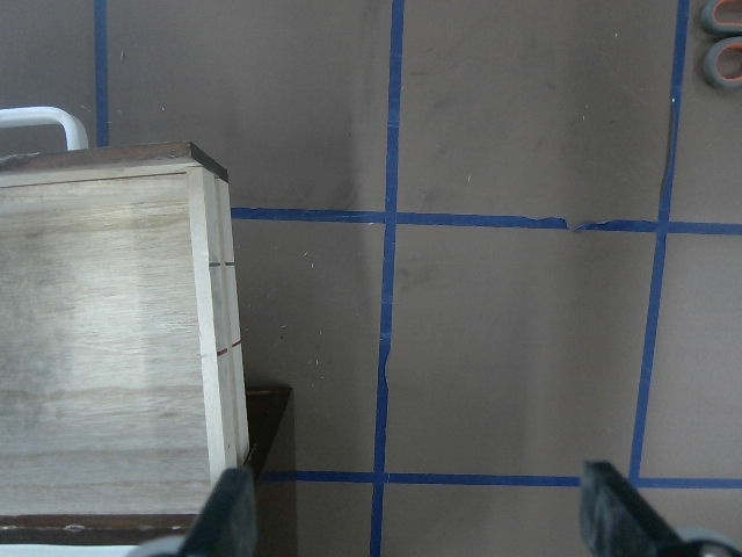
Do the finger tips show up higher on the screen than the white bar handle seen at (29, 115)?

no

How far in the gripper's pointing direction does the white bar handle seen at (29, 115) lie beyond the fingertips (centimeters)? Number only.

17.2

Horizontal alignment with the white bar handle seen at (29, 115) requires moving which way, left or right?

left

